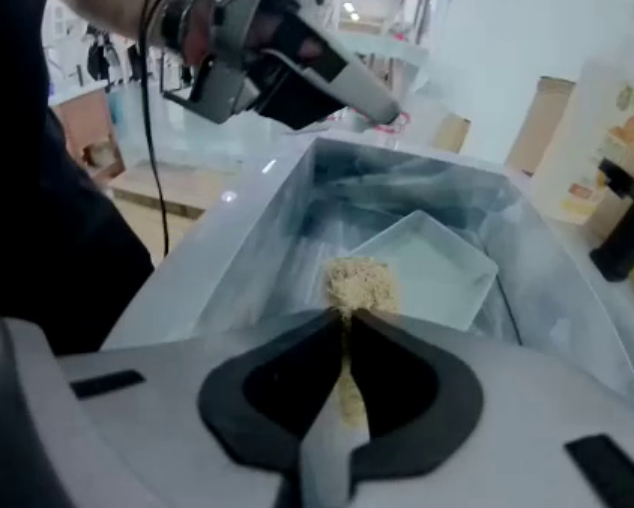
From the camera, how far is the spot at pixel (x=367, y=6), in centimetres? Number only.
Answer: 302.4
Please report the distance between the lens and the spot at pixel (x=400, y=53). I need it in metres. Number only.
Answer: 0.767
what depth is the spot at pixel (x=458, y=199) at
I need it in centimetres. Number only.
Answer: 34.2
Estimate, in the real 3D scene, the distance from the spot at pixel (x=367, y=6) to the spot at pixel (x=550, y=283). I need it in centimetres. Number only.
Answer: 613.5
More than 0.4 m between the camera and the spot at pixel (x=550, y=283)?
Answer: No
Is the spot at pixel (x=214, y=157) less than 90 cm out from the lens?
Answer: No
